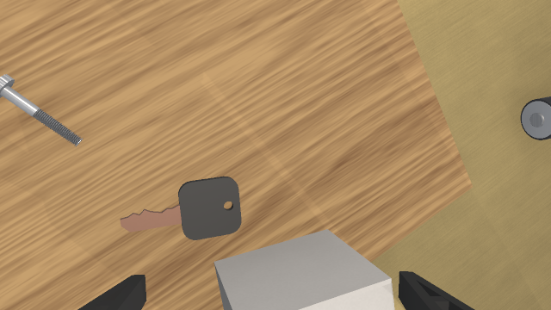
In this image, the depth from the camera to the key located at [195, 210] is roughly 163 millimetres.
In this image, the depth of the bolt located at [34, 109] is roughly 137 millimetres.
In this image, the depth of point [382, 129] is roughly 187 millimetres.
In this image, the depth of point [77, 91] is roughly 146 millimetres.
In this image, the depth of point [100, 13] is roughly 144 millimetres.
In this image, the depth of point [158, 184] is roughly 160 millimetres.
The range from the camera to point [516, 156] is 215 millimetres.
